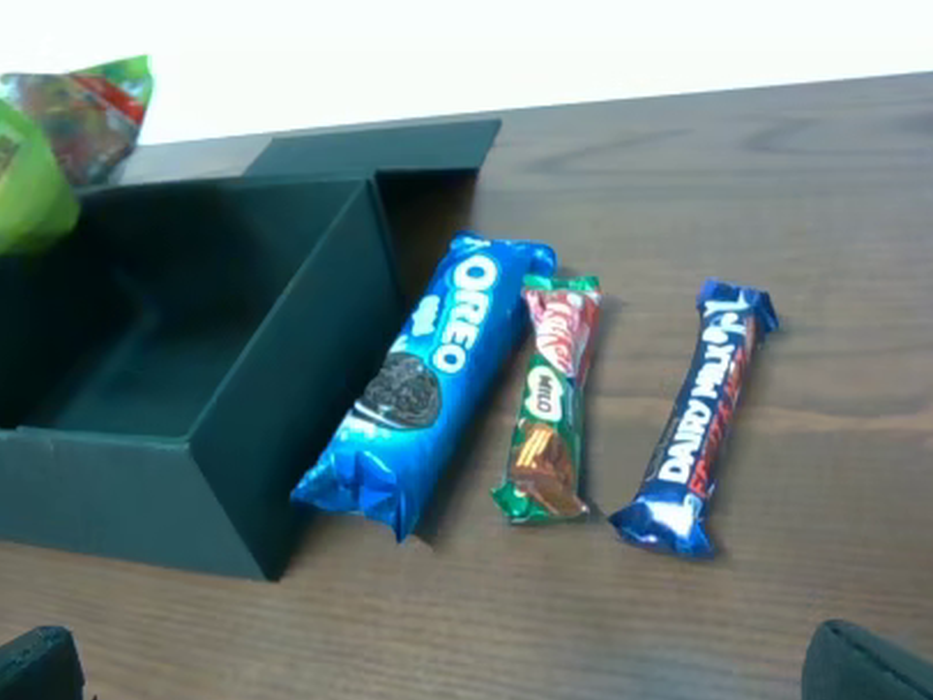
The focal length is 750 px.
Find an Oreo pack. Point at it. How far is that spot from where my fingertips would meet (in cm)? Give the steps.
Where the fingertips would meet: at (429, 685), depth ≈ 9.5 cm
Oreo pack: at (374, 473), depth ≈ 27.3 cm
Ahead = object depth - fingertip depth = 27.3 - 9.5 = 17.8 cm
Right of the fingertips ≈ -2.0 cm
Down from the fingertips ≈ -1.2 cm
Distance = sqrt(ahead^2 + right^2 + down^2) = sqrt(17.8^2 + (-2.0)^2 + (-1.2)^2) = 18.0 cm
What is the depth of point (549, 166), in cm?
50.2
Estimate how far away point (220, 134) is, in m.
0.68
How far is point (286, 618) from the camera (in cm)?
28.0
